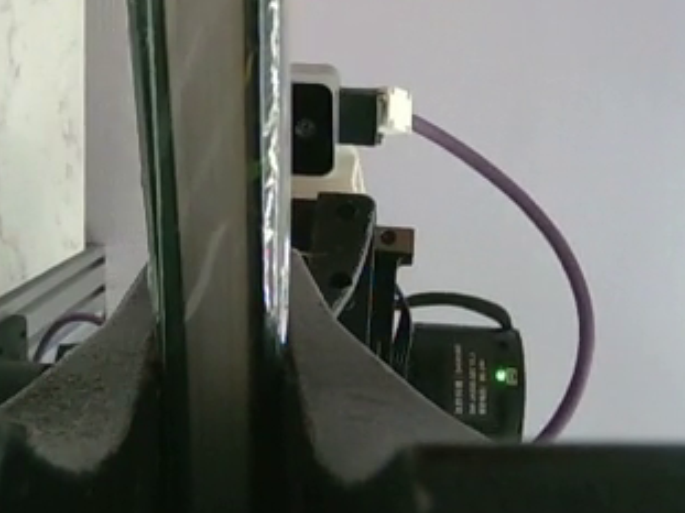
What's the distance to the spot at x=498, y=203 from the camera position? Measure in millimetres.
823 mm
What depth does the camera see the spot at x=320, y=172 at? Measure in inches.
13.8 in
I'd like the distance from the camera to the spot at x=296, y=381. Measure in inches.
3.6 in
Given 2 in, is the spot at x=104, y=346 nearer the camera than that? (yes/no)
no
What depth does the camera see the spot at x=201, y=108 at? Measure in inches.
3.1 in
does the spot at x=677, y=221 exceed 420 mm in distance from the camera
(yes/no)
yes
